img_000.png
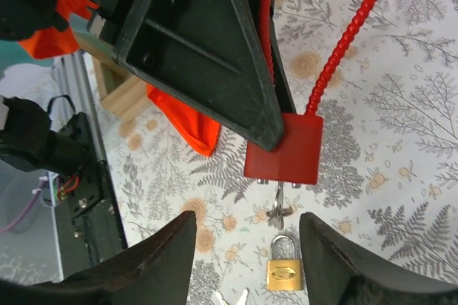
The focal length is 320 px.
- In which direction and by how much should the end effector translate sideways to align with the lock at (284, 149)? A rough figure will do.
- 16 millimeters to the right
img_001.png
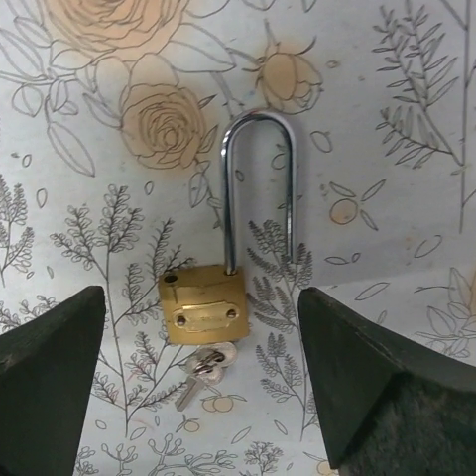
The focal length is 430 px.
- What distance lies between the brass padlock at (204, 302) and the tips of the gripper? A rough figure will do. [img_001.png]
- roughly 4 millimeters
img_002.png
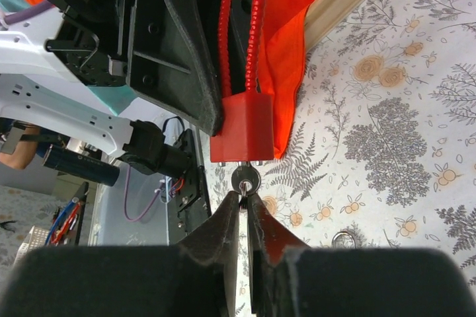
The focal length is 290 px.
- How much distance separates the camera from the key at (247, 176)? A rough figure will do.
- roughly 138 millimeters
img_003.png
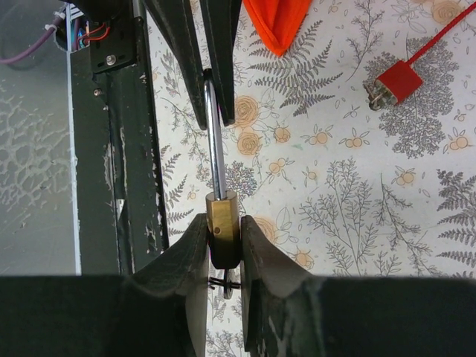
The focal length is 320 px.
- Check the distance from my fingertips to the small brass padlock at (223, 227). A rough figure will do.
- roughly 30 millimeters
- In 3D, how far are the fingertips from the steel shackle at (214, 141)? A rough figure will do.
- roughly 41 millimeters
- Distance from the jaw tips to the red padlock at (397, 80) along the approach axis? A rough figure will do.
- roughly 203 millimeters
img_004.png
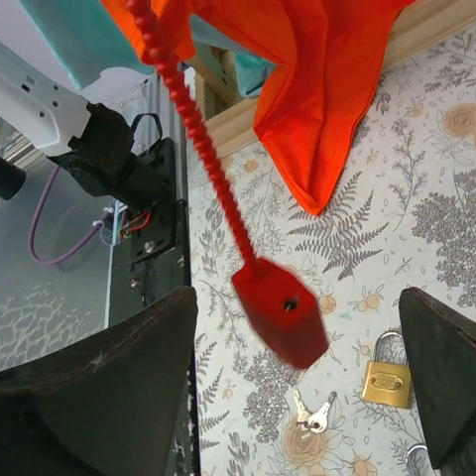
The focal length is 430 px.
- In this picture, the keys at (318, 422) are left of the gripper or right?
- right
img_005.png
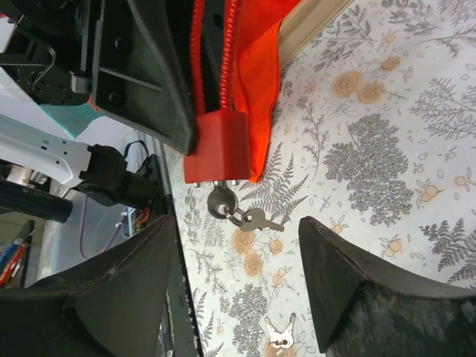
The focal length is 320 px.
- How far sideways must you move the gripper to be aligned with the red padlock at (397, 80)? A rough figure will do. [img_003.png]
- 172 millimeters to the right
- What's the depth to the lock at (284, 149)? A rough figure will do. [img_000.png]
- roughly 140 millimeters
